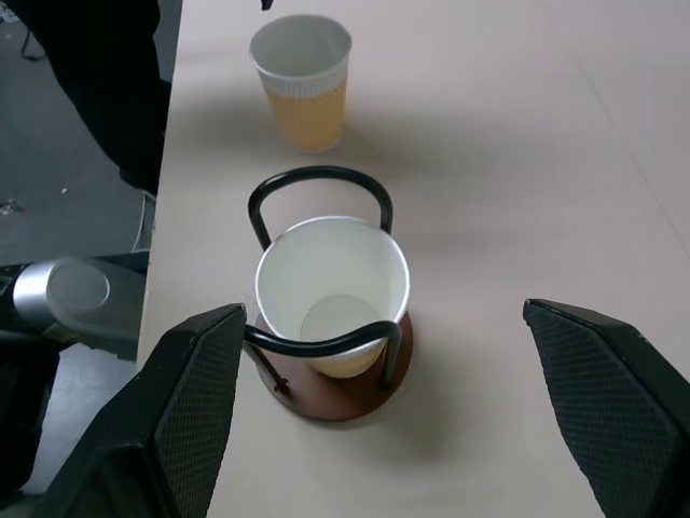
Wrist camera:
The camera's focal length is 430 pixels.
The spot at pixel (x=182, y=45) and the spot at pixel (x=50, y=335): distance? [mm] Spell it out. Three hundred eight millimetres.
Straight-line distance, the spot at pixel (x=214, y=446) to the spot at pixel (x=561, y=79)? [mm] Spell it out. Four hundred twenty-eight millimetres.
which of the spot at pixel (x=384, y=412) and the spot at pixel (x=50, y=335) does the camera see from farther away The spot at pixel (x=50, y=335).
